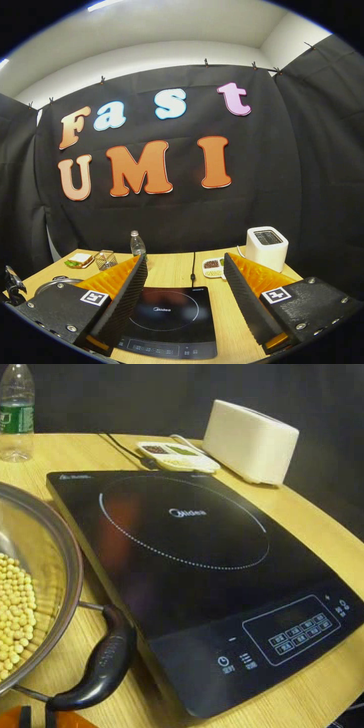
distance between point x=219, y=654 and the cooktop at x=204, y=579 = 81 millimetres
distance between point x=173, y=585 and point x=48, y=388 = 707 millimetres
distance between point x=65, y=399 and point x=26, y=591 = 701 millimetres
